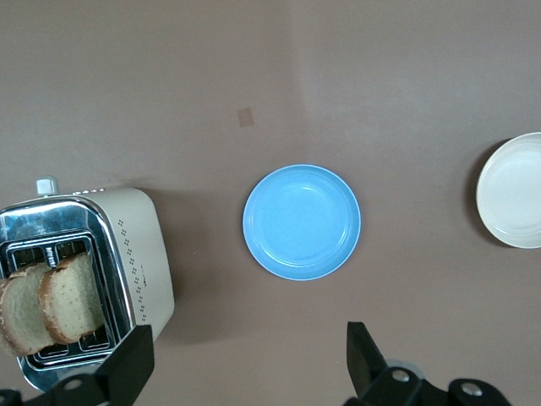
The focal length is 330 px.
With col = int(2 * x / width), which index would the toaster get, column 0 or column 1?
column 0
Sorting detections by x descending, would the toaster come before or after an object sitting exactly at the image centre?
after
